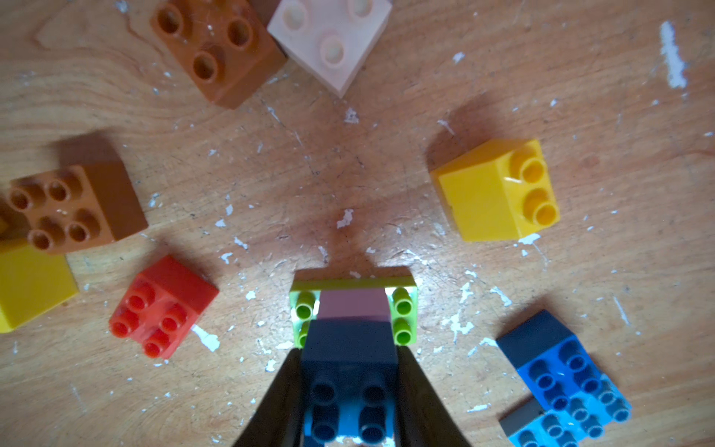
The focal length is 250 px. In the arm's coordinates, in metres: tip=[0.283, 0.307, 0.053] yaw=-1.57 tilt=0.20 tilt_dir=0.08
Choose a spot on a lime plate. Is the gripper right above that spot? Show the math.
Lime plate: at (404, 310)
Spot straight below the gripper: (351, 360)
Offset right in the image ≈ 0.025 m
Offset up in the image ≈ 0.002 m
Image right, in the arm's axes = (cos(yaw), sin(yaw)) = (cos(-1.57), sin(-1.57)) = (0.001, -1.000)
Image up, in the arm's axes = (-sin(yaw), cos(yaw)) = (1.000, 0.001)
Move = offset right · image right + offset up · image up = 0.025 · (0.001, -1.000) + 0.002 · (1.000, 0.001) = (0.002, -0.025) m
Target = tip + move = (0.283, 0.307) + (0.002, -0.025) = (0.285, 0.282) m
Distance to move = √(0.002² + (-0.025)²) = 0.025 m
Lined up (within 0.02 m)? 0.025 ≥ 0.02, so no
